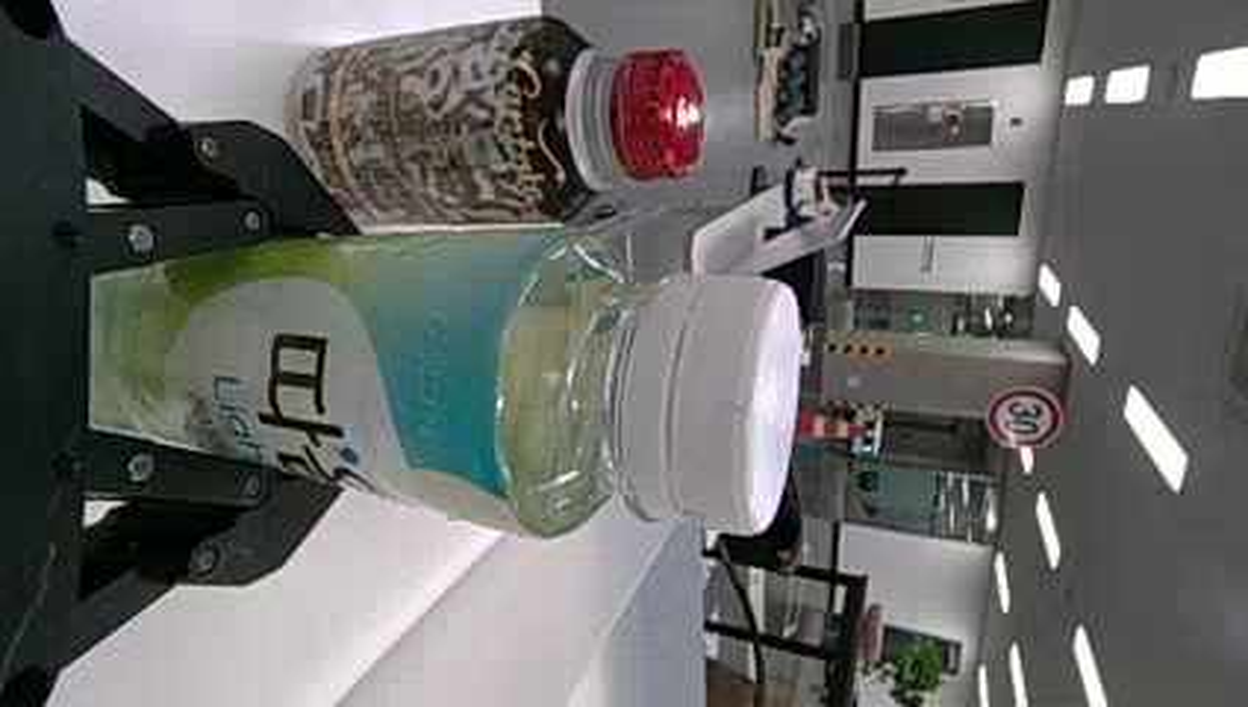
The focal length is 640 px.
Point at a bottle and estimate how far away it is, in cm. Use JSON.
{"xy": [475, 125], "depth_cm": 18.8}
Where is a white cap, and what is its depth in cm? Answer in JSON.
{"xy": [713, 372], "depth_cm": 9.4}
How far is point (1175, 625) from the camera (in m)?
3.956
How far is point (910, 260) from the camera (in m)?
8.591
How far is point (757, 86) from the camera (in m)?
4.378
